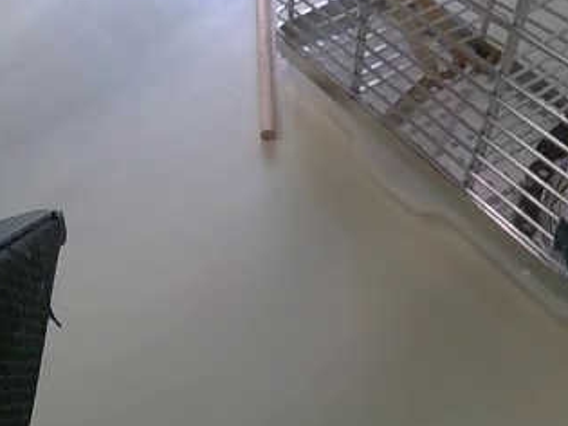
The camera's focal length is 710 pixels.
Query: Say the depth of point (109, 152). Reply in plain English.
Result: Estimated at 35.5cm.
Query: How far do you reckon point (312, 101) is from point (0, 145)? Reply in plain English.
Result: 16.6cm or so.
Query: camera to point (0, 145) distance pls
Reply in plain English.
Result: Somewhere near 35.7cm.
Query: depth of the basket near (503, 64)
Reply in plain English.
Result: The basket near (503, 64) sits about 26.1cm away.
Query: how far away is point (476, 322) from the camera in this shot
Reply in plain English.
Result: Depth: 29.6cm.
Query: the camera and point (294, 224) more than 80cm apart? (Y/N)
Result: N.
